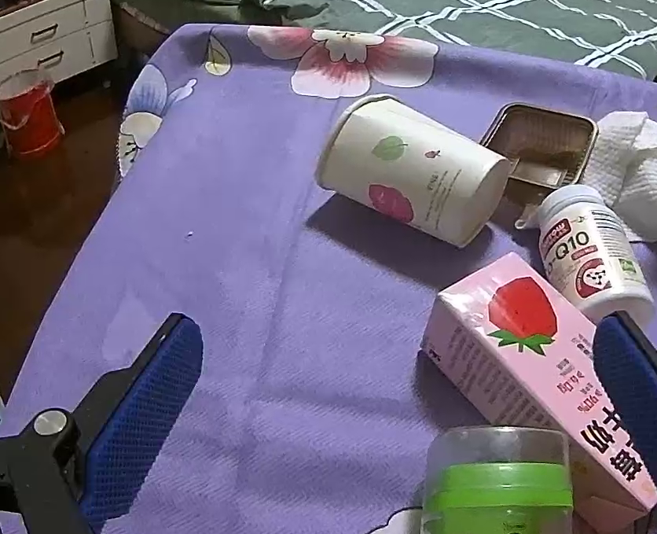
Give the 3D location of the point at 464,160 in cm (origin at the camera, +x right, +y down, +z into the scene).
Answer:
(6.7, -5.3, 23.0)

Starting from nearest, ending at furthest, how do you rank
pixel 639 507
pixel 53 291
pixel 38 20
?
pixel 639 507
pixel 53 291
pixel 38 20

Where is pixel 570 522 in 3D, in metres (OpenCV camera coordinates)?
(0.071, 0.085, 0.124)

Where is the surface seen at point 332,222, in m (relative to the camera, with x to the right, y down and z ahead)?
(0.002, -0.025, 0.274)

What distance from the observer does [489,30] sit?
905 millimetres

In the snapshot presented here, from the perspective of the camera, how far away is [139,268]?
0.248 metres

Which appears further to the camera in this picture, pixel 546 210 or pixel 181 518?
pixel 546 210

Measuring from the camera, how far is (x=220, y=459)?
0.601 ft

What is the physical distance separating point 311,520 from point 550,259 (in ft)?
0.537

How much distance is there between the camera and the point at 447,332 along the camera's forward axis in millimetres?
191

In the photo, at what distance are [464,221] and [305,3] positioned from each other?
0.931 meters

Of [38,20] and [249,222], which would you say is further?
[38,20]

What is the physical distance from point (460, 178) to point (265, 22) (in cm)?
97.3

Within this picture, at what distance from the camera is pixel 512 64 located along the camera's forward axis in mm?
373

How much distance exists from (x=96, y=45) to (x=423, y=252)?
1859 millimetres

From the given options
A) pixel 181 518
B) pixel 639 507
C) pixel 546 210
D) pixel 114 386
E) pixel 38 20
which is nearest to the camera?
pixel 114 386

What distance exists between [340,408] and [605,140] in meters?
0.247

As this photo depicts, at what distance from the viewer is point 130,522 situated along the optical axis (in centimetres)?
16.2

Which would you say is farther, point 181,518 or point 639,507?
point 181,518

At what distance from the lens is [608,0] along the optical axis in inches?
46.85

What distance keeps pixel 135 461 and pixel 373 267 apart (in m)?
0.184

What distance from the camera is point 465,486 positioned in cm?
13.3

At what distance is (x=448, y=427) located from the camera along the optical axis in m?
0.193
